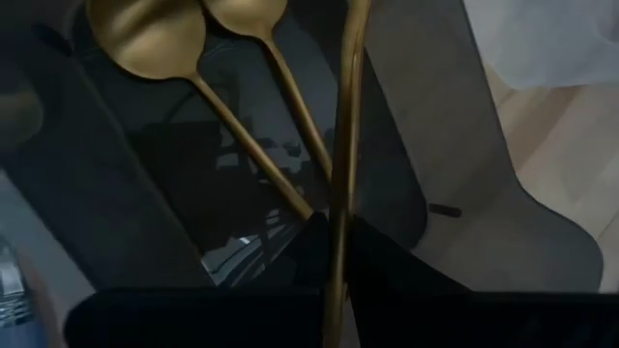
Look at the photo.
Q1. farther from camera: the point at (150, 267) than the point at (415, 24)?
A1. No

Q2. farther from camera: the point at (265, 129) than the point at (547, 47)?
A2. No

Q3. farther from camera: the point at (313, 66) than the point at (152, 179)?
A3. Yes

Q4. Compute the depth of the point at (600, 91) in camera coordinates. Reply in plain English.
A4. The depth of the point at (600, 91) is 9.8 in.

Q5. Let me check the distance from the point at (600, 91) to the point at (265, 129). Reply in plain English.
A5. Taking depth into account, the point at (600, 91) and the point at (265, 129) are 10.9 in apart.

